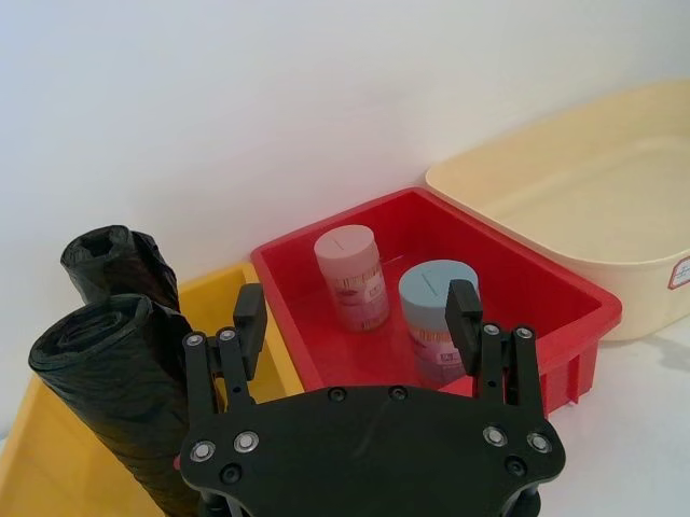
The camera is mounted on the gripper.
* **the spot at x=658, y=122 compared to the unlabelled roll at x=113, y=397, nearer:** unlabelled roll at x=113, y=397
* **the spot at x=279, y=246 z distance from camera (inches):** 16.1
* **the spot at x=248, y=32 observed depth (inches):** 13.3
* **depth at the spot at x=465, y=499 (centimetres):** 9.2
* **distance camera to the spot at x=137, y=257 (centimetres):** 25.1
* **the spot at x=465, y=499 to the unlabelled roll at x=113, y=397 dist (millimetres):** 140
